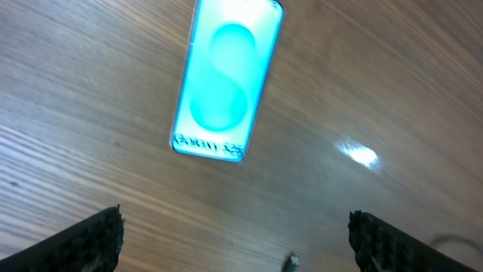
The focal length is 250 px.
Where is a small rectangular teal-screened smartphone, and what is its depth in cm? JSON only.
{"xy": [235, 27], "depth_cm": 20.0}
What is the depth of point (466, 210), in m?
0.335
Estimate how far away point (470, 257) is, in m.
0.369
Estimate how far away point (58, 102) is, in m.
0.199
